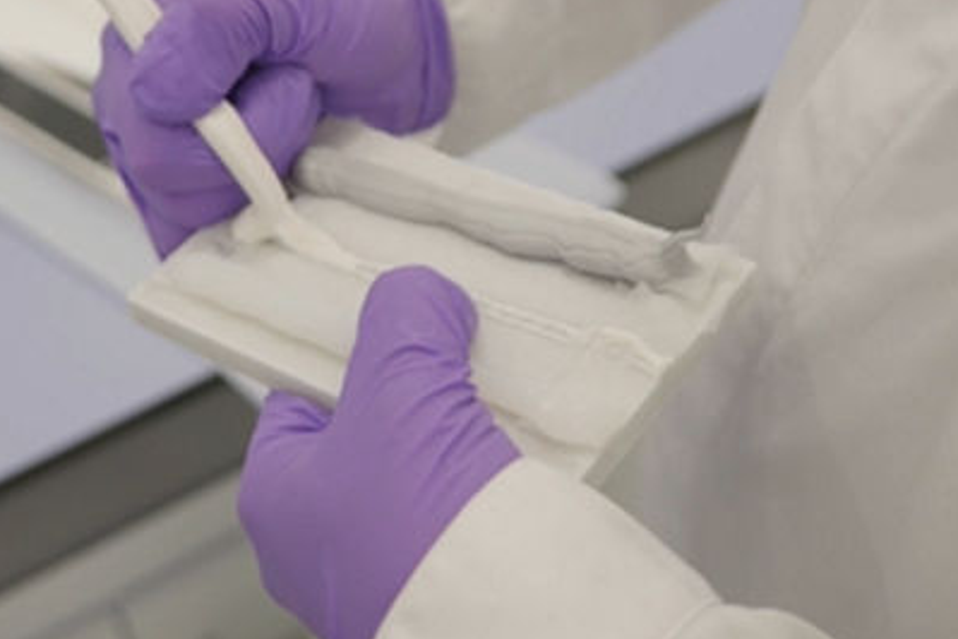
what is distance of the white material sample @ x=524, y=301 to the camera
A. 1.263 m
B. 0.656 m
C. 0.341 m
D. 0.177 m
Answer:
B
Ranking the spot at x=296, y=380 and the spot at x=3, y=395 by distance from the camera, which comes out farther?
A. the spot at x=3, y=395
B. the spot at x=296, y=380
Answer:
A
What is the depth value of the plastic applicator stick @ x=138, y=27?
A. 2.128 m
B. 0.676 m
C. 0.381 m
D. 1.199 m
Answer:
B
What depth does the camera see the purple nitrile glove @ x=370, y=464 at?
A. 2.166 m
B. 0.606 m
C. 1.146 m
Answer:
B
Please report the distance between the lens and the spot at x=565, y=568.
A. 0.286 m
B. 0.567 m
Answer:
B
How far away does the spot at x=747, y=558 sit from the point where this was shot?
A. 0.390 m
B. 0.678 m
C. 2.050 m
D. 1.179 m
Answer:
B
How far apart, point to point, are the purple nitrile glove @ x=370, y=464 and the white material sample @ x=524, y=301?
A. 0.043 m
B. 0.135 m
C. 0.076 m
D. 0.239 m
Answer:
C
